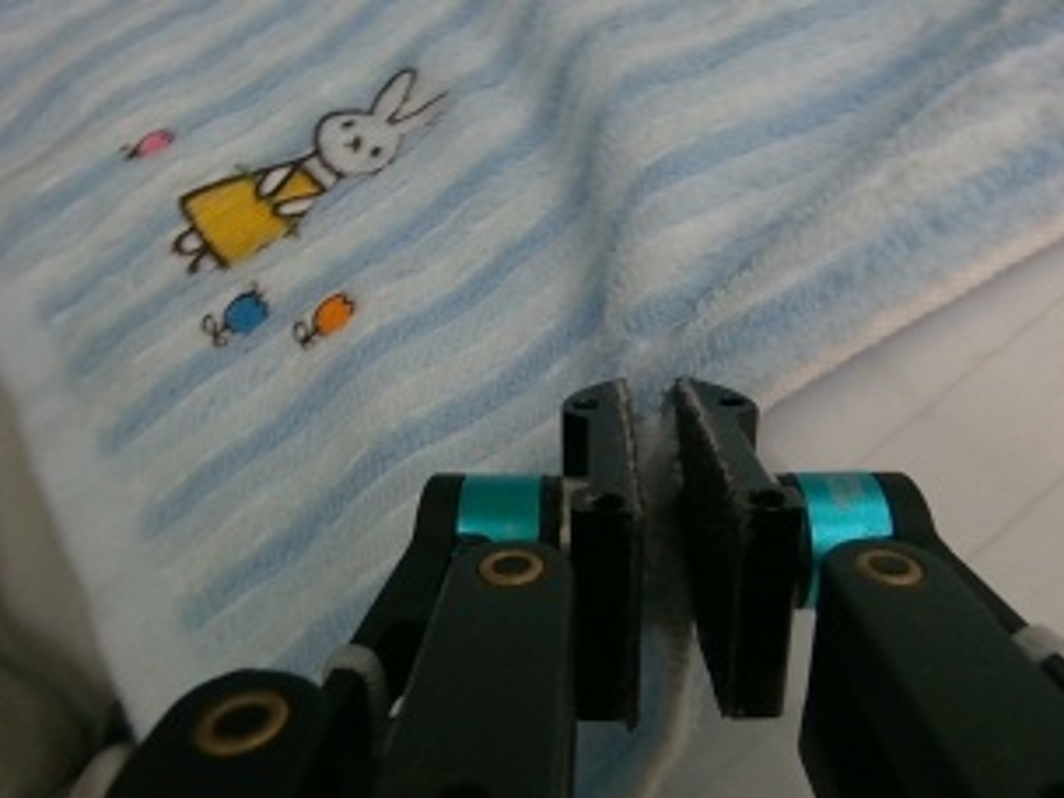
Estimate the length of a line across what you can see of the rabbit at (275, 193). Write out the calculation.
Real size ≈ 5.9 cm
Edge pixels: (175, 251), (442, 97)
Apparent size = sqrt((442 - 175)^2 + (251 - 97)^2) = 308 px
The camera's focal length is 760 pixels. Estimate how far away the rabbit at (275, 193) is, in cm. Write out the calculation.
Depth = focal length * real size / apparent size = 760 * 5.9 / 308 = 14.6 cm
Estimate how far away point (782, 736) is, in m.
0.087
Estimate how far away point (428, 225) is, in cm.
12.9
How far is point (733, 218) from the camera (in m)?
0.121
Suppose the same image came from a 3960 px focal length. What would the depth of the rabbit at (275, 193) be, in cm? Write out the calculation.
Depth = focal length * real size / apparent size = 3960 * 5.9 / 308 = 75.9 cm
